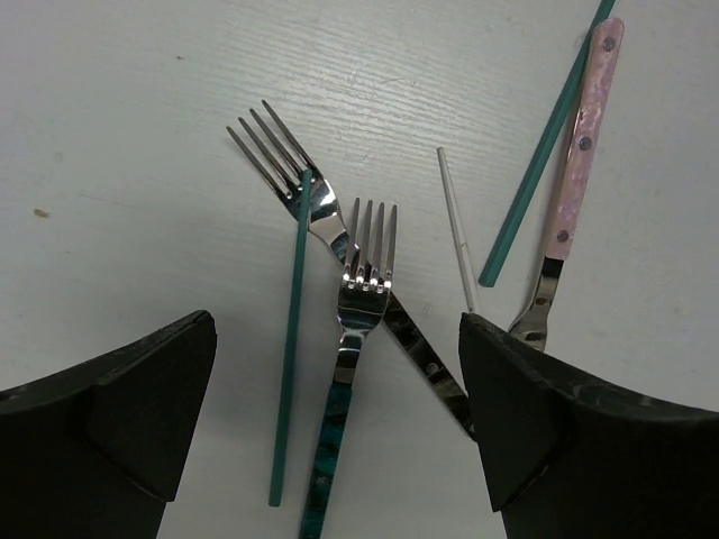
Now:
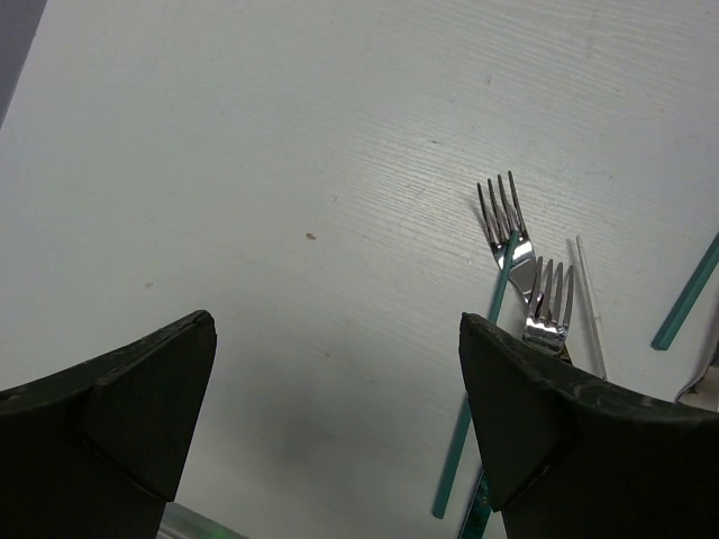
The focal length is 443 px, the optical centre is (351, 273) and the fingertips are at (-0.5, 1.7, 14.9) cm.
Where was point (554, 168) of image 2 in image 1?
[343, 79]
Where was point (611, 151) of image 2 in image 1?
[412, 46]
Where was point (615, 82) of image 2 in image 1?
out of view
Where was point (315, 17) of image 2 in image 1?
out of view
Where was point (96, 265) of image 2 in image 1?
out of view
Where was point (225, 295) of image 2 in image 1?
out of view
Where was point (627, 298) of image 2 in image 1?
[447, 232]
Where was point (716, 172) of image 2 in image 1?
[535, 64]
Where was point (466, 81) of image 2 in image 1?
out of view
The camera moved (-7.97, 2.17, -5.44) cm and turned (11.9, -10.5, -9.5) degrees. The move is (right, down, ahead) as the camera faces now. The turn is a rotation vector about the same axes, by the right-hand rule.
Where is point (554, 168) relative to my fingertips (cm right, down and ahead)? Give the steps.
Same point in image 1: (343, 79)
Lens distortion: small
With the camera's turn undone = (343, 79) rotated by (-11.9, 10.5, 9.5) degrees = (446, 186)
Disparity in x = 446 - 554 = -108 px
Pixels from centre = 446 - 351 = 95 px
Depth = (focal length * move right - pixels from centre * move ahead) / disparity = (443 * (-7.97) - 95 * (-5.44)) / (-108) = (-3530.71 - (-516.8)) / (-108) = -3013.91 / (-108) = 27.9 cm
Right of the camera = (x - centre x) * depth / focal length = (554 - 351) * 27.9 / 443 = 12.8 cm
Down from the camera = (y - centre y) * depth / focal length = (168 - 273) * 27.9 / 443 = -6.6 cm
From the fingertips = (right, down, depth) - fingertips = (12.8, -6.6, 27.9) - (-0.5, 1.7, 14.9) = (13.3, -8.3, 13.0) cm
Between the fingers? no
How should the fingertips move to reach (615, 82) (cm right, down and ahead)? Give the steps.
Same point in image 1: out of view, so can't triangulate
Estimated depth ~ 27.1 cm
Right of the camera ~ 16.4 cm
Down from the camera ~ -11.9 cm
From the fingertips = (right, down, depth) - fingertips = (16.4, -11.9, 27.1) - (-0.5, 1.7, 14.9) = (16.9, -13.6, 12.2) cm
Between the fingers? no
